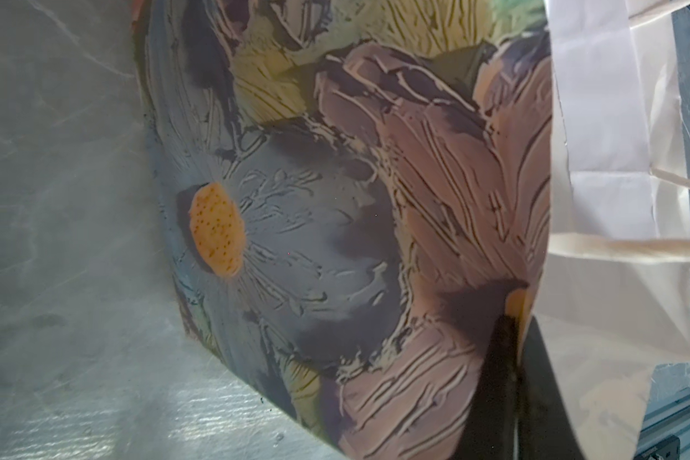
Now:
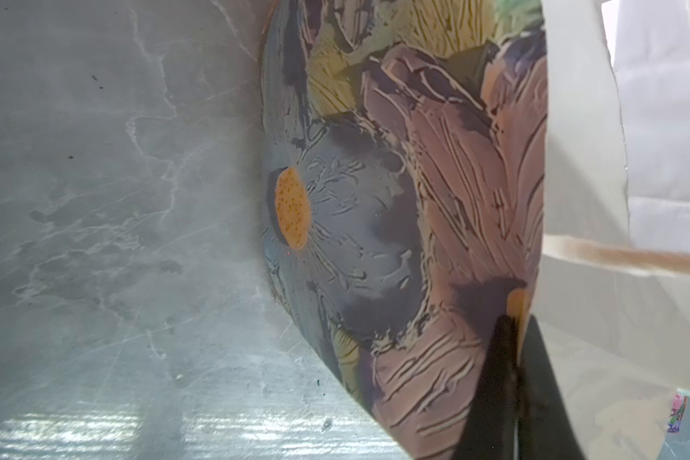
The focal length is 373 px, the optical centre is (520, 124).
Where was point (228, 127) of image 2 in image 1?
[91, 153]
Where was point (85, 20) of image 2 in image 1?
out of view
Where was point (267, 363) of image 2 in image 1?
[197, 395]
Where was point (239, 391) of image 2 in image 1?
[167, 429]
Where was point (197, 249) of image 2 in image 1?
[80, 295]
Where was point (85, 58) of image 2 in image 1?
out of view
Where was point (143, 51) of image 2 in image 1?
out of view
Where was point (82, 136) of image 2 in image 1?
out of view
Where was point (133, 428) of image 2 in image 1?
out of view
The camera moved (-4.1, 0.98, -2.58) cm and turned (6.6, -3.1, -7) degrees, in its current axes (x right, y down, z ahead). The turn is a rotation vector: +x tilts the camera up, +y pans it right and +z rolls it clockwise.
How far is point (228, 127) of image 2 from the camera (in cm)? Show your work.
Match in image 1: (91, 153)
Lens distortion: small
Corrected for the turn = (91, 153) rotated by (-6.6, 3.1, 7) degrees = (129, 145)
Disparity in x = 129 - 228 = -99 px
Pixels from centre = 129 - 520 = -391 px
Depth = (focal length · move right - pixels from centre · move ahead) / disparity = (373 · (-4.1) - (-391) · (-2.58)) / (-99) = (-1529.3 - 1008.78) / (-99) = -2538.08 / (-99) = 25.6 cm
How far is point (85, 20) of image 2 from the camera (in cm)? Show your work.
Match in image 1: out of view, so can't triangulate
Estimated depth ≈ 21.5 cm
